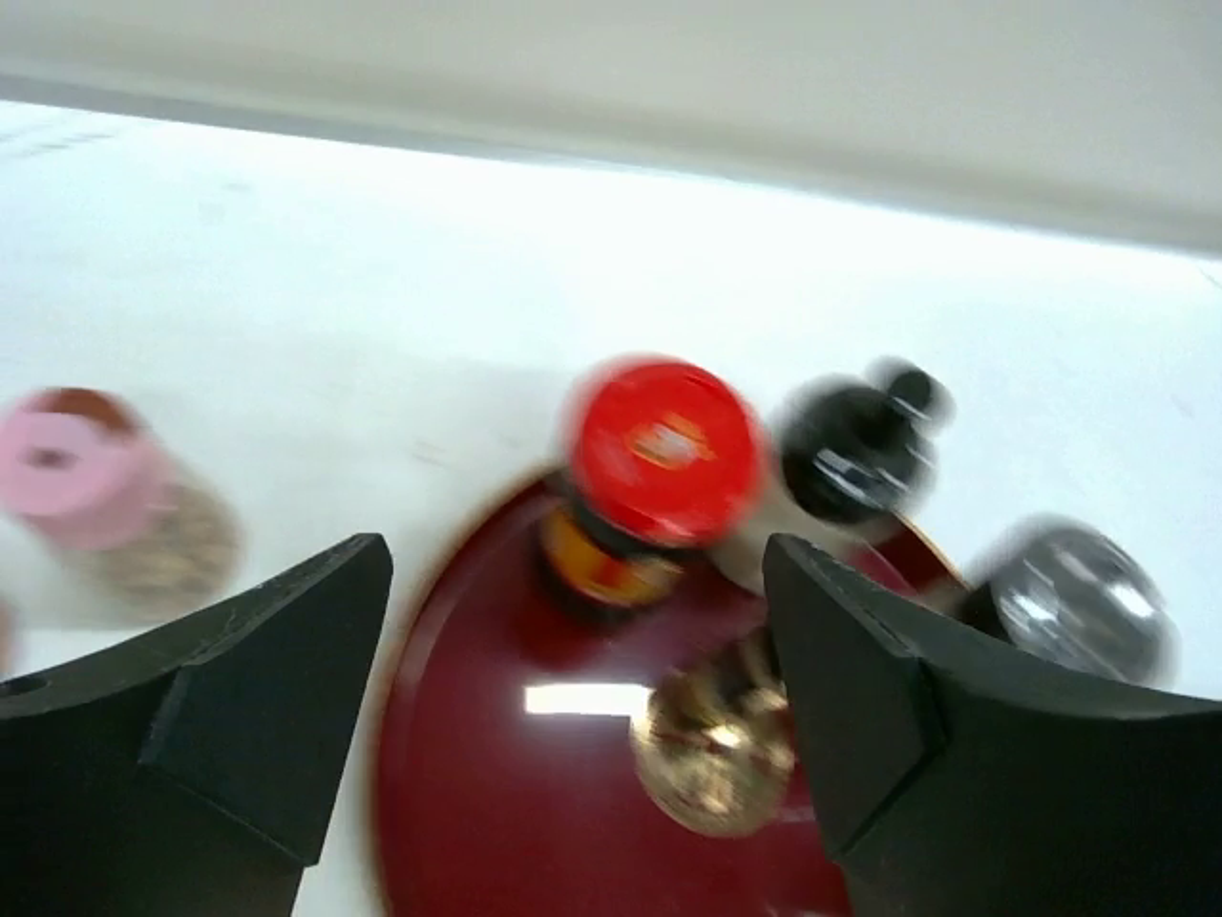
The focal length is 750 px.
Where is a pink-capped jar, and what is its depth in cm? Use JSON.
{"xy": [90, 478], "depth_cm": 23.5}
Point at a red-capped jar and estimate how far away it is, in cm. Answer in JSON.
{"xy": [663, 449], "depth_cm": 24.1}
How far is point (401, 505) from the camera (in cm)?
36.1
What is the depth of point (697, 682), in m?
0.347
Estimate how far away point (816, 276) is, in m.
0.478
